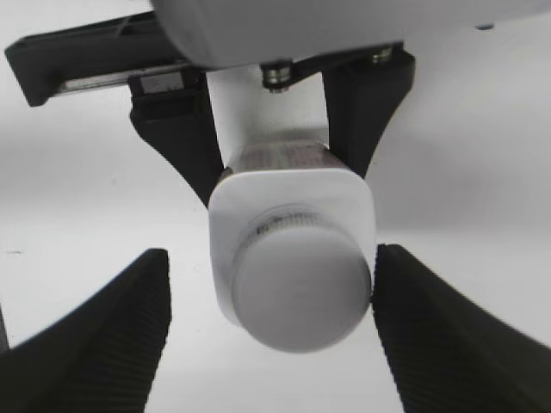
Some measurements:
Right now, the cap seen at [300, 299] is 0.013 m from the gripper tips.
